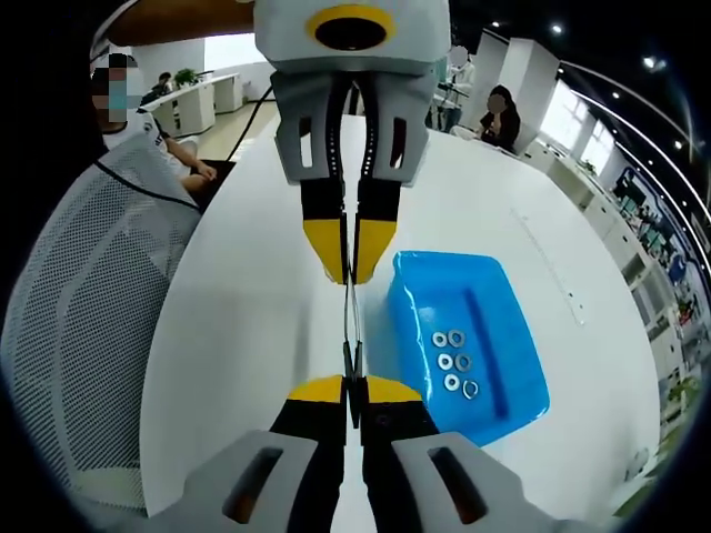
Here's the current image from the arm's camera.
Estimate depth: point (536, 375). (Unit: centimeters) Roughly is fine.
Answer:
14
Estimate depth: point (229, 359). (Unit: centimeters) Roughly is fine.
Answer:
17
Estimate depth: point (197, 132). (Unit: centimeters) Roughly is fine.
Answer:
228
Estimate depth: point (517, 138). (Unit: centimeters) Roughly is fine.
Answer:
156
